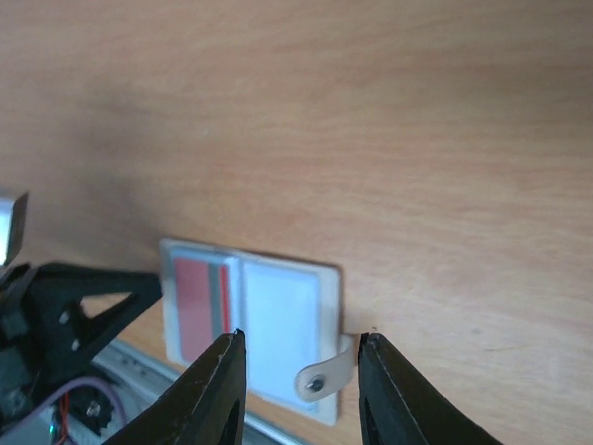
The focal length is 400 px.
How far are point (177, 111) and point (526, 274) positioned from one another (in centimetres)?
24.5

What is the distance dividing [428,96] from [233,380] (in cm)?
16.2

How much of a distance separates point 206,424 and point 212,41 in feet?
0.824

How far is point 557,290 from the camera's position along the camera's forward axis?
0.176 m

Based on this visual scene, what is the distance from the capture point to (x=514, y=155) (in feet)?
0.577

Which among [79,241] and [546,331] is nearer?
[546,331]

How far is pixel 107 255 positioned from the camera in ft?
1.201

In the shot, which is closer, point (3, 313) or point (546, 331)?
point (546, 331)

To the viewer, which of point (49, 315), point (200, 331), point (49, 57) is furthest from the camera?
point (49, 57)

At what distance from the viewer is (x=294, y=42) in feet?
0.743

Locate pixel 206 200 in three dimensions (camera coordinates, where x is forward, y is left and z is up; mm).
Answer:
(286, 65, 16)

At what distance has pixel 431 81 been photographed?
0.189m

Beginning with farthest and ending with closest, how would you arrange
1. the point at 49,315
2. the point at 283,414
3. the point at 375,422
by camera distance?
1. the point at 283,414
2. the point at 49,315
3. the point at 375,422

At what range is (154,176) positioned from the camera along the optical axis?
0.313 metres

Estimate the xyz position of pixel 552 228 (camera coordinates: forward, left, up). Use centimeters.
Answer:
(17.3, -11.3, -0.2)

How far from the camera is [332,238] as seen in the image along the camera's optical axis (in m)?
0.234

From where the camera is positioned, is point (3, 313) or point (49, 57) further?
point (49, 57)

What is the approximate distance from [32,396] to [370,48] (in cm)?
27.9

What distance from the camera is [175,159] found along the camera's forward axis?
29.7 cm

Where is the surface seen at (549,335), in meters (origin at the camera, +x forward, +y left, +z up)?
(0.180, -0.117, -0.052)

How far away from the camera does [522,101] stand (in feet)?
0.560

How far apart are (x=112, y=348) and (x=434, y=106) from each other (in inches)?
14.90

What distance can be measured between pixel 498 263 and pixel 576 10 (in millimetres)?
111
